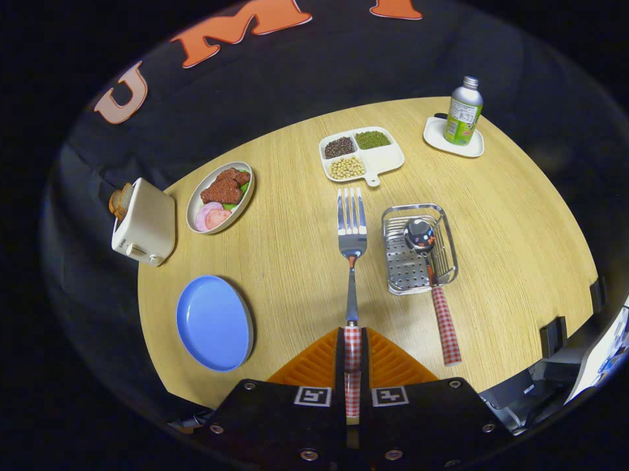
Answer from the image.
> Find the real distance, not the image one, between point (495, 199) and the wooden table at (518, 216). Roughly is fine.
The 3D distance between point (495, 199) and the wooden table at (518, 216) comes to 6 centimeters.
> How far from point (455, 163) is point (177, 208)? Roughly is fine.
Between point (177, 208) and point (455, 163), the distance is 73 centimeters.
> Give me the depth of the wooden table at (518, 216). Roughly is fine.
The camera is separated from the wooden table at (518, 216) by 25 centimeters.
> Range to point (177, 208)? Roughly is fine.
Seen from the camera, point (177, 208) lies at a depth of 56 centimeters.
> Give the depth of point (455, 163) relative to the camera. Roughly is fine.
The distance from the camera to point (455, 163) is 33 centimeters.
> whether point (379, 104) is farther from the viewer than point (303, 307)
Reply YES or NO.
YES.
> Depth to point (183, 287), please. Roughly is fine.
Looking through the camera, point (183, 287) is about 42 centimeters away.
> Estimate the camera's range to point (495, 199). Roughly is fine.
By my estimate, point (495, 199) is 28 centimeters from the camera.
